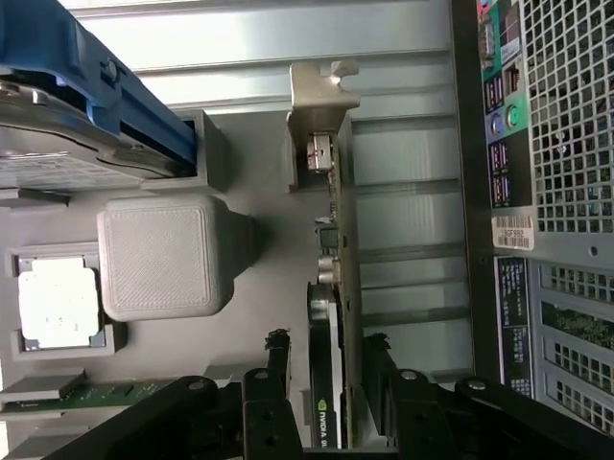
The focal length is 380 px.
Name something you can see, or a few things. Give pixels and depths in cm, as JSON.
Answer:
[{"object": "cpu chip", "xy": [56, 305], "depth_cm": 20.7}, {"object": "gpu", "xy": [337, 240], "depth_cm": 15.1}, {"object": "grey block", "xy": [163, 260], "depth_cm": 8.5}]

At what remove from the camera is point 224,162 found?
0.725 feet

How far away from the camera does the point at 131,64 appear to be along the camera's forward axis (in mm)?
228

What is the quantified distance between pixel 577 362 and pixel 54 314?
27.5cm

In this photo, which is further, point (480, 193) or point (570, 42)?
point (480, 193)

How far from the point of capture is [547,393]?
0.684 feet

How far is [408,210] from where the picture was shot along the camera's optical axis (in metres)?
0.23

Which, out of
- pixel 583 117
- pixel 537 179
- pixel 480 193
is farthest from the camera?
pixel 480 193

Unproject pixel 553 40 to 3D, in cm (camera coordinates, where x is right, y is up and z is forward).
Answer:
(10.3, 8.1, 15.6)

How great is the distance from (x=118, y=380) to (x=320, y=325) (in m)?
0.15

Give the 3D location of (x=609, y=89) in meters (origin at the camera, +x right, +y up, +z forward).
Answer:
(0.107, 0.051, 0.131)

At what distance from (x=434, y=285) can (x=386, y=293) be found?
0.098ft

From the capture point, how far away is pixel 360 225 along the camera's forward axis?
233mm

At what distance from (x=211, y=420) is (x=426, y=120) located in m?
0.20

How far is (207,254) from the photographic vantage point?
0.09m

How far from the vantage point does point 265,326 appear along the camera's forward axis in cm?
22.7

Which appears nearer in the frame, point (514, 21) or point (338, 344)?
point (338, 344)

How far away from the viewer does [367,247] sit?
0.23m
